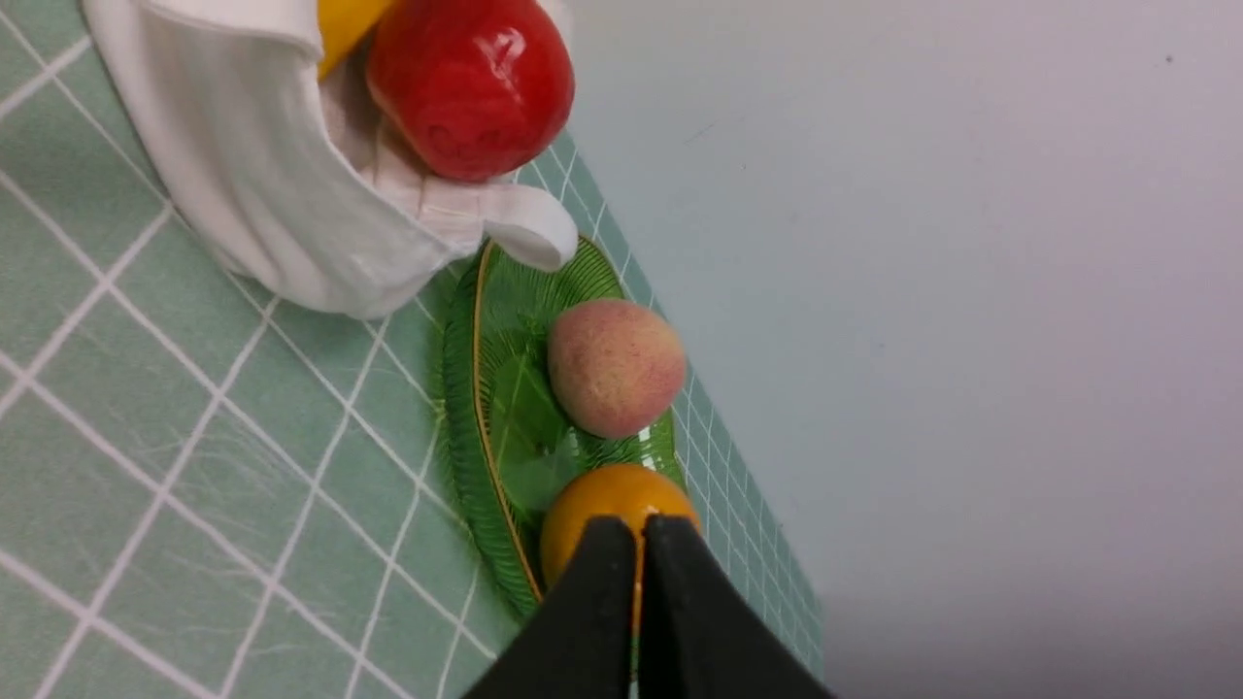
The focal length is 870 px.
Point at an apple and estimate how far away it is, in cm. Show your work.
Position in the image: (468, 61)
Opposite edges: (371, 91), (574, 91)
Span in the image = 574 − 371 = 203 px
Actual span ≈ 7.8 cm
Distance from the camera = focal length × actual span ÷ span in the image = 870 × 7.8 ÷ 203 = 33.4 cm
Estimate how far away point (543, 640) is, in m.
0.083
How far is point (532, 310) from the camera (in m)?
0.500
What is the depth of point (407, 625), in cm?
33.3
